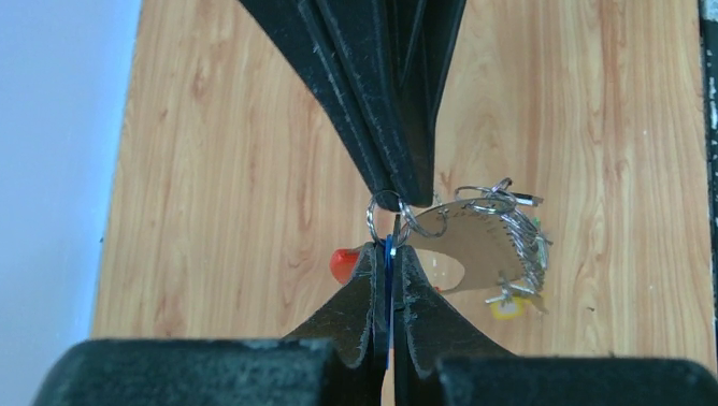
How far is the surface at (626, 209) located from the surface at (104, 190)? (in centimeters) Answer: Approx. 66.5 cm
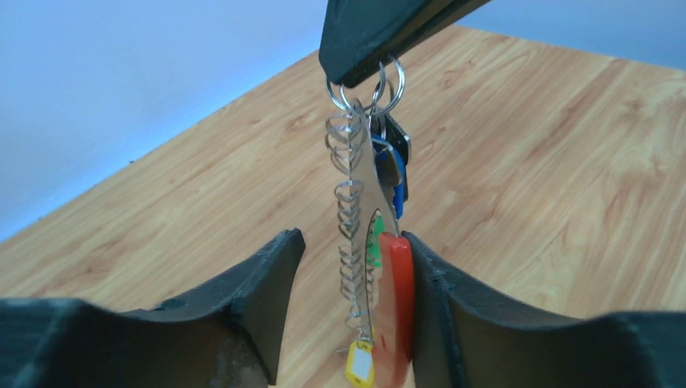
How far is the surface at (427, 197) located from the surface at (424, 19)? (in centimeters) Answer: Approx. 28.4 cm
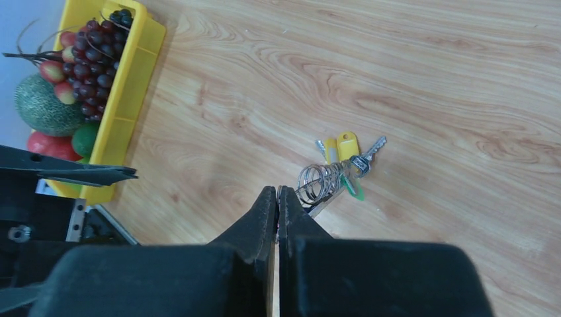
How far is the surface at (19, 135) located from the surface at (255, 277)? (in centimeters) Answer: Approx. 76.7 cm
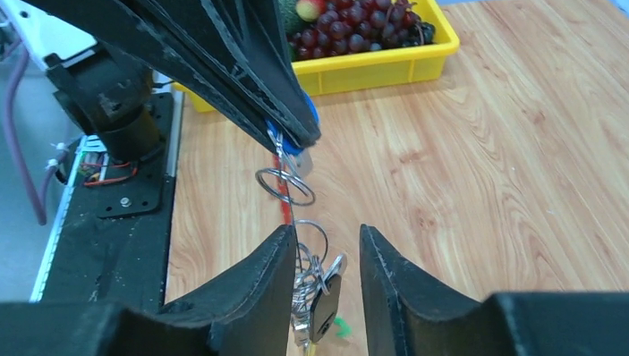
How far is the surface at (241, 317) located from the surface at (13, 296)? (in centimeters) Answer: Approx. 43.9 cm
